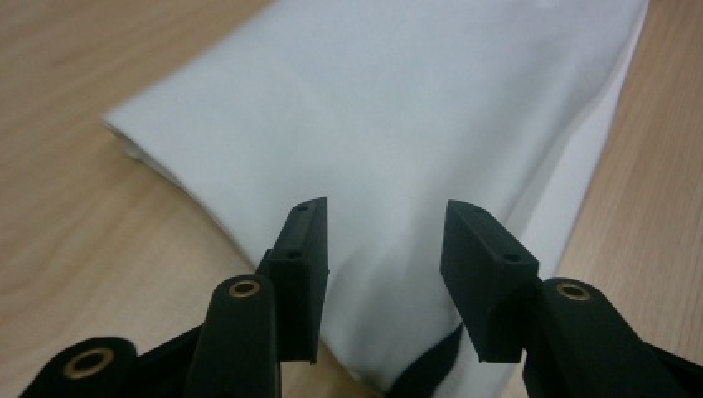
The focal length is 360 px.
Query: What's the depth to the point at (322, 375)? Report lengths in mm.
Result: Approx. 97 millimeters
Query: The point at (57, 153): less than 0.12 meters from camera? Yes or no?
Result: No
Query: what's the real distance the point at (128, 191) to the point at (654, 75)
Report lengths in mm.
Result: Approx. 270 millimeters
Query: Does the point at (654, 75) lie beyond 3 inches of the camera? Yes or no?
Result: Yes
